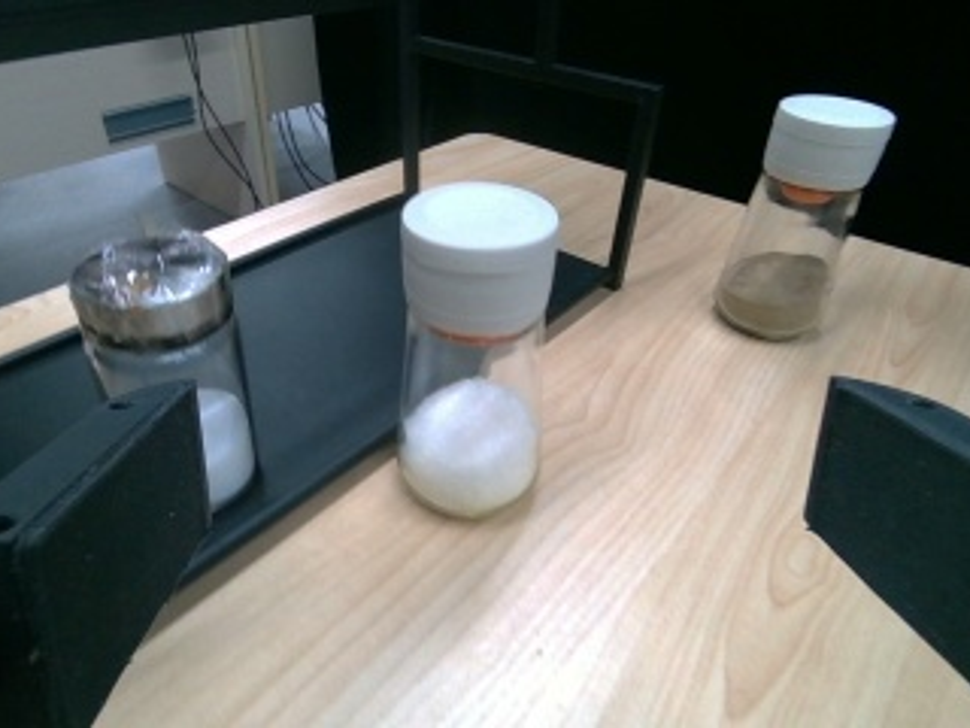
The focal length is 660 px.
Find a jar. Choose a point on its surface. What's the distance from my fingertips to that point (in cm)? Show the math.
Where the fingertips would meet: pixel (489, 408), depth ≈ 11.4 cm
Jar: pixel (480, 225), depth ≈ 22.4 cm
Forward = object depth − fingertip depth = 22.4 − 11.4 = 11.0 cm
Right of the fingertips ≈ 0.6 cm
Down from the fingertips ≈ -5.5 cm
Distance = √(forward² + right² + down²) = √(11.0² + 0.6² + (-5.5)²) = 12.3 cm
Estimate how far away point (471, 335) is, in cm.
23.5
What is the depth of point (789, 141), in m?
0.346
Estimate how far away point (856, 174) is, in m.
0.340
